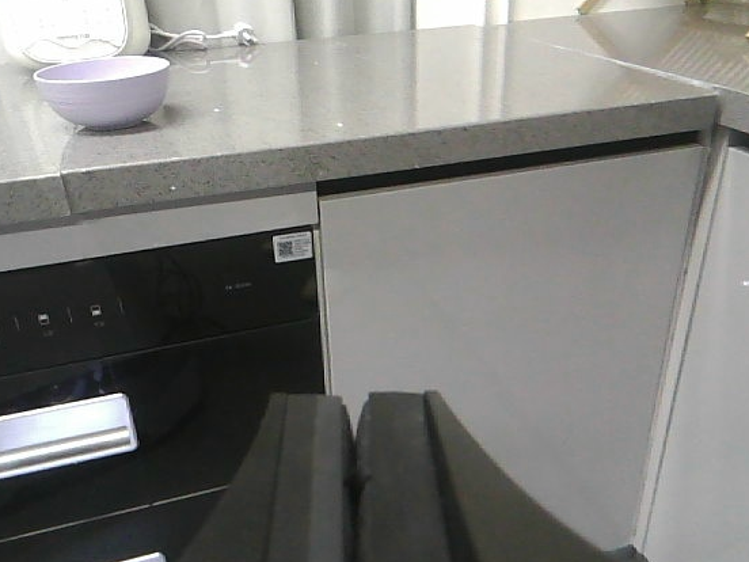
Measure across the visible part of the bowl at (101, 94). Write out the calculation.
Physical span ~ 11.6 cm
Edges: (46, 101), (166, 86)
Span in the image = sqrt((166 - 46)**2 + (101 - 86)**2) = 121 px
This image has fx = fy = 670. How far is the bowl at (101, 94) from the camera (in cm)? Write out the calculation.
Depth = focal length * physical span / span in the image = 670 * 11.6 / 121 = 64.2 cm
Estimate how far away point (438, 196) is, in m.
0.72
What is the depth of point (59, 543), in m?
0.77
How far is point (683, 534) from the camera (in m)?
0.97
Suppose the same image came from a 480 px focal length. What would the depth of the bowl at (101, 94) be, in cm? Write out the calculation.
Depth = focal length * physical span / span in the image = 480 * 11.6 / 121 = 46.0 cm
